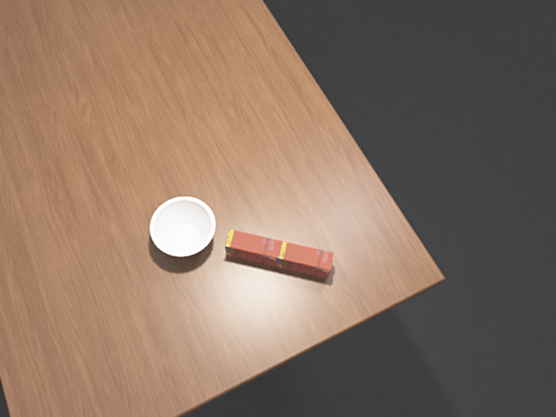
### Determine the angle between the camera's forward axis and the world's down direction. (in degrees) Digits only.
25

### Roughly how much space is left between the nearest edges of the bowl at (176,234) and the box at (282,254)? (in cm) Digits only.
2.0

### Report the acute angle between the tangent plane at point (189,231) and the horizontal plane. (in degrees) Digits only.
0

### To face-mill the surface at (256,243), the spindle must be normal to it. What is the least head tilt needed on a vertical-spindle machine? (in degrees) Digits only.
0

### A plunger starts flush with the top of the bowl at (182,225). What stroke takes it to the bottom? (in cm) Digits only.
3.7

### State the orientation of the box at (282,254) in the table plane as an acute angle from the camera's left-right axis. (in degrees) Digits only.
13

